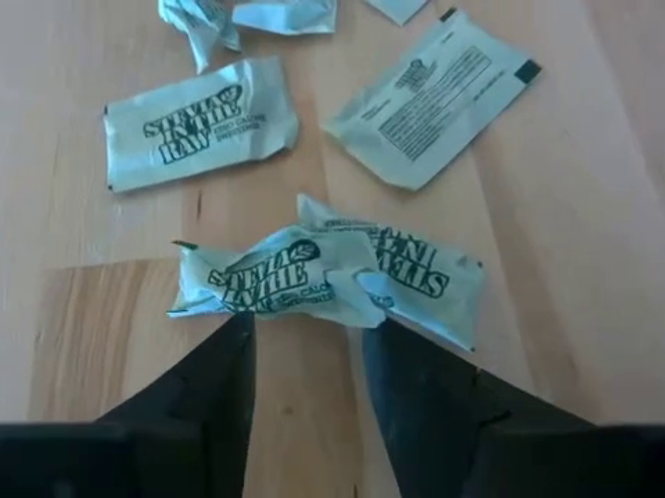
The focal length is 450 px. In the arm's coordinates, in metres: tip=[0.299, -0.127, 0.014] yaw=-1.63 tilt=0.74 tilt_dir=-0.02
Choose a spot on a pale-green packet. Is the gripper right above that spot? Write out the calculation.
Pale-green packet: pixel (291, 275)
Going straight down, the gripper lands at: (311, 331)
Offset right in the image: about -0.005 m
Offset up in the image: about 0.010 m
Image right, in the arm's axes = (cos(yaw), sin(yaw)) = (cos(-1.63), sin(-1.63)) = (-0.059, -0.998)
Image up, in the arm's axes = (-sin(yaw), cos(yaw)) = (0.998, -0.059)
Move = offset right * image right + offset up * image up = -0.005 * (-0.059, -0.998) + 0.010 * (0.998, -0.059) = (0.010, 0.004) m
Target = tip + move = (0.299, -0.127) + (0.010, 0.004) = (0.309, -0.123) m
Distance to move = sqrt(0.010^2 + 0.004^2) = 0.011 m
Lined up (within 0.02 m)? 0.011 < 0.02, so yes
